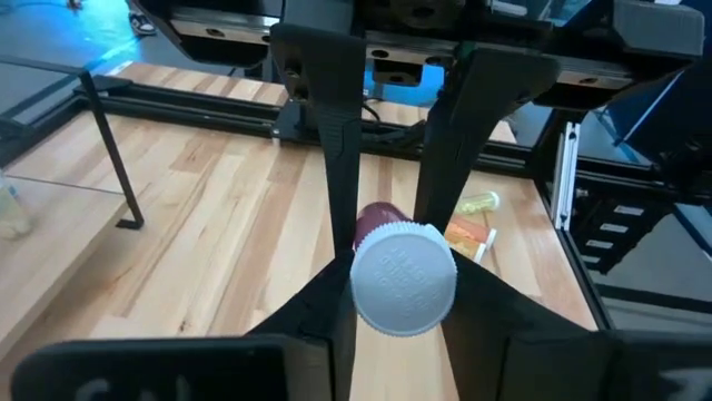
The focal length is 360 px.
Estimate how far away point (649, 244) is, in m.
1.761
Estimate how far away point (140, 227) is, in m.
0.405
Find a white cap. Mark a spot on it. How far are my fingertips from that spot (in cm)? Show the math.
Where the fingertips would meet: pixel (393, 267), depth ≈ 11.0 cm
White cap: pixel (404, 267), depth ≈ 8.4 cm
Forward = object depth - fingertip depth = 8.4 - 11.0 = -2.6 cm
Right of the fingertips ≈ 0.0 cm
Down from the fingertips ≈ -0.4 cm
Total distance = sqrt(forward^2 + right^2 + down^2) = sqrt((-2.6)^2 + 0.0^2 + (-0.4)^2) = 2.6 cm
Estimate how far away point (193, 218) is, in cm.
42.6
